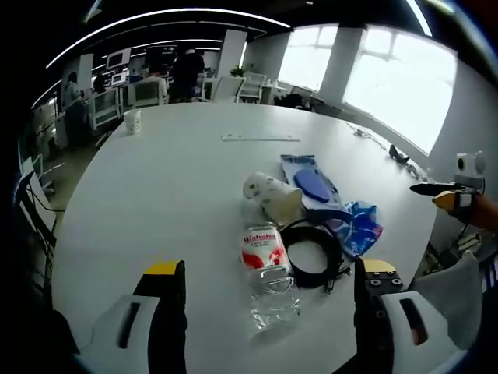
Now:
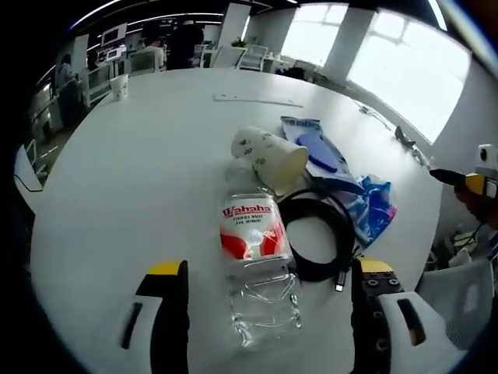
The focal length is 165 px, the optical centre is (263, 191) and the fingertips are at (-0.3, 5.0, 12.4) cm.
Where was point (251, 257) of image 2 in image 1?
[264, 267]
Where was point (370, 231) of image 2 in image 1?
[357, 247]
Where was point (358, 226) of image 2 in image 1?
[345, 245]
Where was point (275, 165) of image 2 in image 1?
[277, 204]
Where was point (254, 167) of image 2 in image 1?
[262, 205]
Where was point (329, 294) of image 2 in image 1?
[321, 295]
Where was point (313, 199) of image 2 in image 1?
[308, 226]
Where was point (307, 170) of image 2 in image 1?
[303, 203]
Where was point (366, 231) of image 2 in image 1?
[353, 248]
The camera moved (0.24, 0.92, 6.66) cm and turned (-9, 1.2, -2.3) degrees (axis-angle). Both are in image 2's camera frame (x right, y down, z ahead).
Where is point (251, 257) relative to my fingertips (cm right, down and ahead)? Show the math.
Match in image 1: (264, 267)
Lens distortion: too large to triangulate
Depth ≈ 10.0 cm
Right of the camera ≈ -0.8 cm
Down from the camera ≈ 4.2 cm
Offset = (right, down, depth) - fingertips = (-0.8, 4.2, 10.0) - (-0.3, 5.0, 12.4) = (-0.5, -0.8, -2.4) cm
Between the fingers? yes
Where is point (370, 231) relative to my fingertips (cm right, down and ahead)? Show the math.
Match in image 1: (357, 247)
Lens distortion: too large to triangulate
Depth ≈ 20.1 cm
Right of the camera ≈ 15.7 cm
Down from the camera ≈ 5.8 cm
Offset = (right, down, depth) - fingertips = (15.7, 5.8, 20.1) - (-0.3, 5.0, 12.4) = (16.0, 0.8, 7.7) cm
Between the fingers? no
